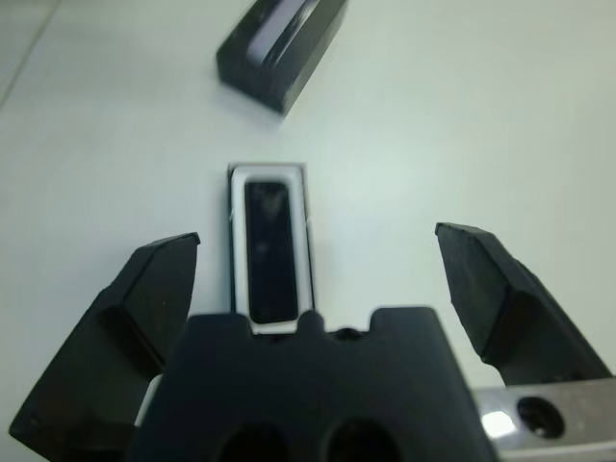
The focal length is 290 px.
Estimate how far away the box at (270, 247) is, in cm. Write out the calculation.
Real size ~ 4.7 cm
Edges: (230, 249), (309, 246)
Apparent size = sqrt((309 - 230)**2 + (249 - 246)**2) = 79 px
Depth = focal length * real size / apparent size = 290 * 4.7 / 79 = 17.3 cm
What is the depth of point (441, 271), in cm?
21.7
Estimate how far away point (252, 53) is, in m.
0.187
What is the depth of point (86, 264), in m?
0.167
